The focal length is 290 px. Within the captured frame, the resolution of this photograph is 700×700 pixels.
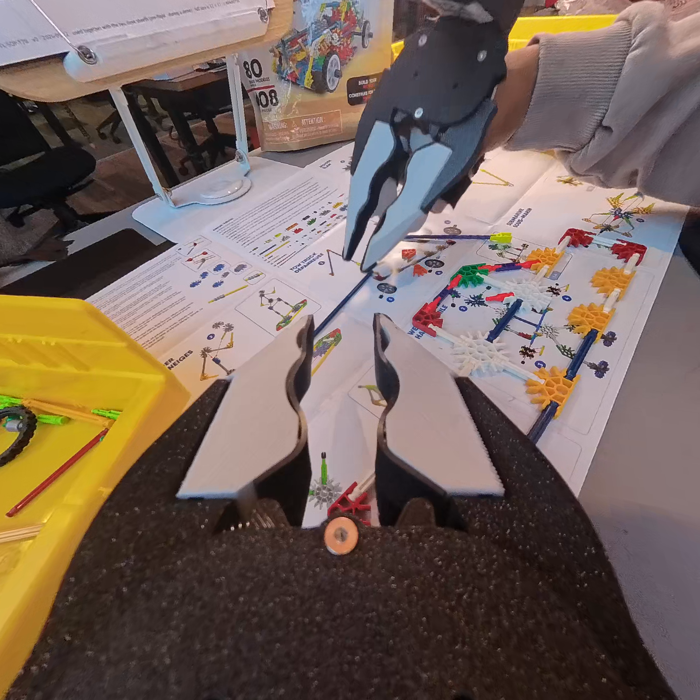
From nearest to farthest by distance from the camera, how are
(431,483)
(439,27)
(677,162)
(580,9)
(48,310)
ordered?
(431,483) < (48,310) < (439,27) < (677,162) < (580,9)

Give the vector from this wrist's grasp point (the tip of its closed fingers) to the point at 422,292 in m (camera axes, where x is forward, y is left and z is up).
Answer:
(0.112, -0.065, 0.038)

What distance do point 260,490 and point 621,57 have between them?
1.118ft

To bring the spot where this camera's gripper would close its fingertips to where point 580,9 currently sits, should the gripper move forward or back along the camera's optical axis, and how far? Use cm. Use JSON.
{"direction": "forward", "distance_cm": 30.2}

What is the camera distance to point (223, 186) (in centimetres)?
42.6

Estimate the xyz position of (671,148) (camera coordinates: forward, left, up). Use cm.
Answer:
(22.5, -24.6, 15.4)

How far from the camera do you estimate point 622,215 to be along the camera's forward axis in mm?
299

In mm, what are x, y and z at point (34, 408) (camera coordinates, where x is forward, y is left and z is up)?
(221, 237, -44)

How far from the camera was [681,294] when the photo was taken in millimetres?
231

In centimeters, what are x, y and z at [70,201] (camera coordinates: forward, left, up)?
(224.8, 213.9, 113.4)

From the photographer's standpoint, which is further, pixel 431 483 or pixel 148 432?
pixel 148 432

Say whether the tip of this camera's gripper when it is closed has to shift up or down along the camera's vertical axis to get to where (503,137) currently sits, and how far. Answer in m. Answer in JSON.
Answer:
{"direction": "up", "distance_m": 0.157}

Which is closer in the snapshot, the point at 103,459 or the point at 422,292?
the point at 103,459

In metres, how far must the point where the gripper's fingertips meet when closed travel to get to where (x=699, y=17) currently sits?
0.31

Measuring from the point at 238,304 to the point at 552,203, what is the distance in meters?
0.35

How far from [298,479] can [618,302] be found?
0.940 feet

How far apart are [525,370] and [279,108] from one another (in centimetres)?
53.6

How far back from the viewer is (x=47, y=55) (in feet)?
0.77

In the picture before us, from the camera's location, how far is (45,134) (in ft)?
5.87

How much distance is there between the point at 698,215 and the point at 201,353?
1.588ft

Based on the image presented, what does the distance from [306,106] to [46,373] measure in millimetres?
504

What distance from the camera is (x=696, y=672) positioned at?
116 millimetres

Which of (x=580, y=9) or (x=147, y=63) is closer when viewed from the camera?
(x=147, y=63)

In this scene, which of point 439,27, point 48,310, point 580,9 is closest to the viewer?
point 48,310

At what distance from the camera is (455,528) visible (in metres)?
0.06

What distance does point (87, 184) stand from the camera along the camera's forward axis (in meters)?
1.56

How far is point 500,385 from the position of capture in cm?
20.0
